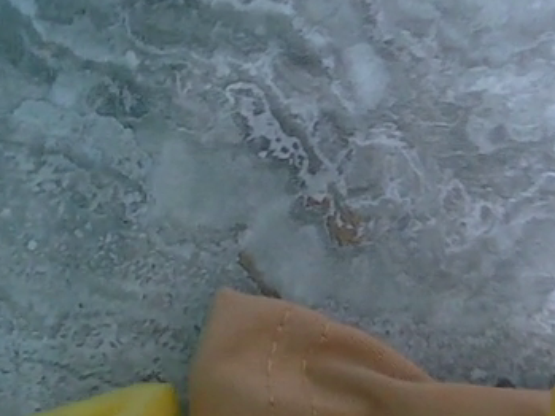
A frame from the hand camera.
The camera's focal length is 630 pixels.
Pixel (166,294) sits 0.103 meters from the camera.
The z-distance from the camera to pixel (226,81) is 0.101 meters.
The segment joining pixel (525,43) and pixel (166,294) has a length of 0.073 meters.
